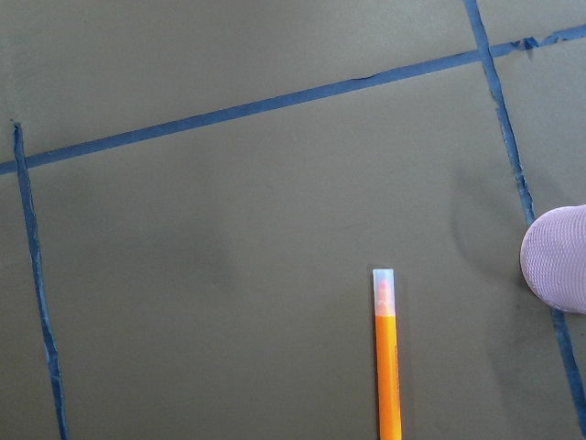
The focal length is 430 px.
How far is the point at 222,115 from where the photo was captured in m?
0.358

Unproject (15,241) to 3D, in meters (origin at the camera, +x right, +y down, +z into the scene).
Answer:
(-0.234, 0.016, 0.357)

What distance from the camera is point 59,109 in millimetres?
366

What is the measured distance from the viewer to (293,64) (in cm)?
35.9

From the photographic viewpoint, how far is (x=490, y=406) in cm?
32.6

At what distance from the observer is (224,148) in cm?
35.6

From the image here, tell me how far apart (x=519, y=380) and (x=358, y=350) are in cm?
12.5

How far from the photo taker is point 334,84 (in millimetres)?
356

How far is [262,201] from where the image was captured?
350 millimetres

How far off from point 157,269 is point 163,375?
0.276 ft

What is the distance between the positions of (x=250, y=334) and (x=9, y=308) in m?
0.202

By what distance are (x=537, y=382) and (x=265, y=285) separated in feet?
0.731

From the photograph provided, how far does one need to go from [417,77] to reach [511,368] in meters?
0.244

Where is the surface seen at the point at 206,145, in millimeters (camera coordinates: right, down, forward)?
(-73, -65, 357)

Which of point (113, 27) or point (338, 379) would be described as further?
point (113, 27)

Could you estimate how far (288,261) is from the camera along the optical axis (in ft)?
1.130

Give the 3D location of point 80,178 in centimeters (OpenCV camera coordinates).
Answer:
(-18.0, -3.7, 35.9)

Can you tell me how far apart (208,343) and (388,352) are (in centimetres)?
14.2

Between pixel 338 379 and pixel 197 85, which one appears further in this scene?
pixel 197 85

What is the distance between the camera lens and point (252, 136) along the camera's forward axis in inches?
13.99
